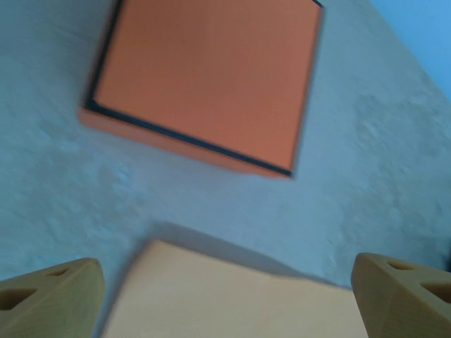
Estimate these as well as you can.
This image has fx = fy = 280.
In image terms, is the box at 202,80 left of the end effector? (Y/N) Y
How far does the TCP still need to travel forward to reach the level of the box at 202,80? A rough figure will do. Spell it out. Eleven centimetres
